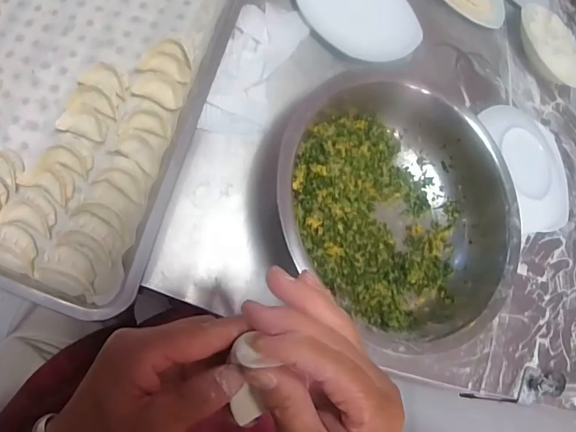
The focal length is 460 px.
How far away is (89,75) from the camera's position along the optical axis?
41.2cm

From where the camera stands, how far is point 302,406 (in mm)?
222

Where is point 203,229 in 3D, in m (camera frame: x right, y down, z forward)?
(-0.087, 0.014, 0.466)

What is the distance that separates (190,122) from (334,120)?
0.15m

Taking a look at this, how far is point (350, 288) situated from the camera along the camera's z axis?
442 mm

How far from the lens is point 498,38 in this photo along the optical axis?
2.261ft

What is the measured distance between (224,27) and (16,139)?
24.8 cm

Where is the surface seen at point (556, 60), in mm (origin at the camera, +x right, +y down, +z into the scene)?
(465, -249, 640)

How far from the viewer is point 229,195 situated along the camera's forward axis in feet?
1.56

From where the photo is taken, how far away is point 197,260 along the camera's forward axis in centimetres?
46.8

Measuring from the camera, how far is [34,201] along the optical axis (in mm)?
360

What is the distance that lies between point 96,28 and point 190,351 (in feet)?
1.30

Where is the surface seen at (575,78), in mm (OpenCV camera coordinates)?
(517, -228, 657)

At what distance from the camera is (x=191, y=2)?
49.7 centimetres

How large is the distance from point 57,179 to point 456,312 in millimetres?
416

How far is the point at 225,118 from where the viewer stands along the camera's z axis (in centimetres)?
46.7

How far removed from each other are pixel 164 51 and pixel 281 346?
1.156 ft
